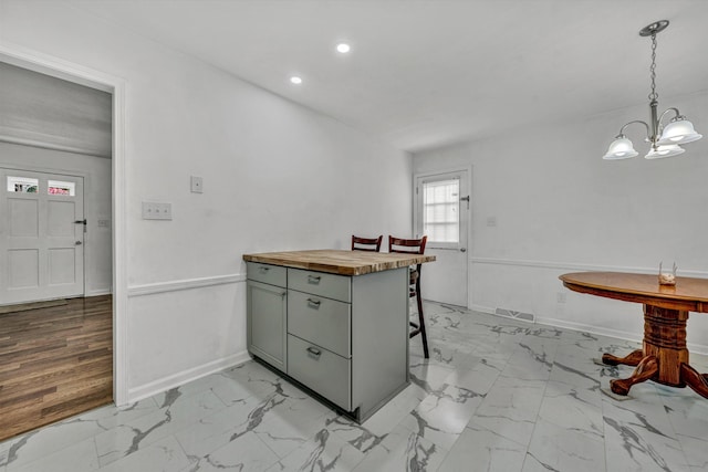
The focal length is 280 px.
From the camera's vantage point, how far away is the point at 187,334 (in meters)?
2.02

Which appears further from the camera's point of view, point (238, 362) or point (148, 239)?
point (238, 362)

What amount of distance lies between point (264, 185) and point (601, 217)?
11.3 ft

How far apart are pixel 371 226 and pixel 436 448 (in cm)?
261

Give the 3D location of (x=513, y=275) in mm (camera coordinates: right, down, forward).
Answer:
(1998, 498, 3506)

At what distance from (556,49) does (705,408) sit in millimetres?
2443

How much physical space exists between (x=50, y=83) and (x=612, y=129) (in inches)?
208

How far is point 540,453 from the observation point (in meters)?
1.35

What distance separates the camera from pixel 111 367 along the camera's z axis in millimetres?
2199

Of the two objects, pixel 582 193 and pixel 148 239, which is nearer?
pixel 148 239

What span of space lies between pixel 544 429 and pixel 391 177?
3193 mm

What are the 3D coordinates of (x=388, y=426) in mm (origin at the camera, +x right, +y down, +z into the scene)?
(192, 1050, 1548)

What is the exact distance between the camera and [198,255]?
6.81ft

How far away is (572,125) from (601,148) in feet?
1.27

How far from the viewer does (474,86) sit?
2.45m

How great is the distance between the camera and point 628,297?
5.43ft

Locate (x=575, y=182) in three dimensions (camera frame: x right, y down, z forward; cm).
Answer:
(245, -59, 310)

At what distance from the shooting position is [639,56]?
1.99 metres

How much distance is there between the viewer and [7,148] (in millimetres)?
3828

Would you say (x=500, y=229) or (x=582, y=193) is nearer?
(x=582, y=193)

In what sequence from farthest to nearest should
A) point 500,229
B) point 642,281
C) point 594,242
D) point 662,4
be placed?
point 500,229
point 594,242
point 642,281
point 662,4

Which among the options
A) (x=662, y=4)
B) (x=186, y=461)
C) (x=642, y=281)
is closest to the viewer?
(x=186, y=461)

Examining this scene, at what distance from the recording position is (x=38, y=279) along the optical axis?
4051 mm
